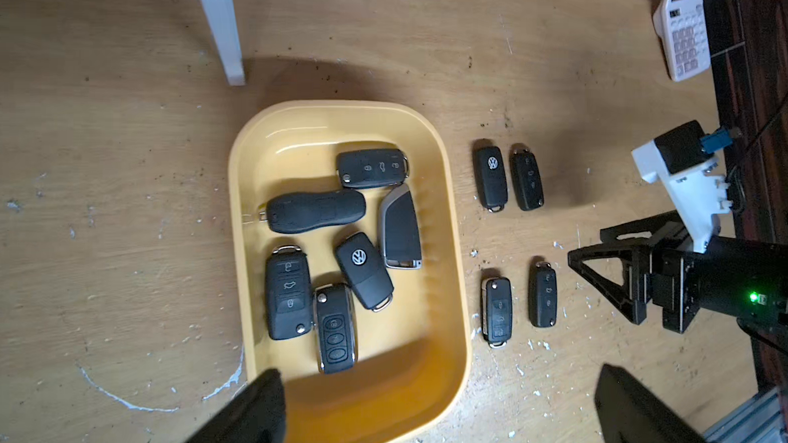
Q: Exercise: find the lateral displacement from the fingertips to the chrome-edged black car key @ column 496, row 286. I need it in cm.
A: 6.5 cm right
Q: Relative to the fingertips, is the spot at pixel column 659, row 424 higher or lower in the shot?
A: lower
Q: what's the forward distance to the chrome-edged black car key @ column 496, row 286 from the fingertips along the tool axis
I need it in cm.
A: approx. 22.1 cm
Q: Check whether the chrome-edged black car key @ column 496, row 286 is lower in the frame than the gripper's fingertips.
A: no
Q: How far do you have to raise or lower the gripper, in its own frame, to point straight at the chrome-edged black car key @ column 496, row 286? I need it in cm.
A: 16.1 cm down
